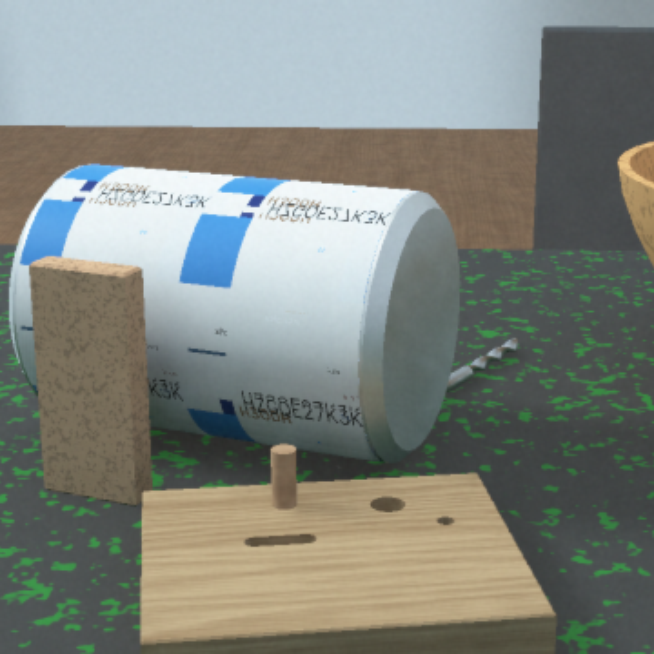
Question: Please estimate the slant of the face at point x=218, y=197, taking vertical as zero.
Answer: 71 deg.

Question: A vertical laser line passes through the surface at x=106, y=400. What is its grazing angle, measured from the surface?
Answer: 0 deg.

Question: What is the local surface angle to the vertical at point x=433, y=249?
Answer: 0 deg.

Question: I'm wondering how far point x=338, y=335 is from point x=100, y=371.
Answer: 6 cm.

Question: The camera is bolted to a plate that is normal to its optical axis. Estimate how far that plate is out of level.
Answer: 72 deg.

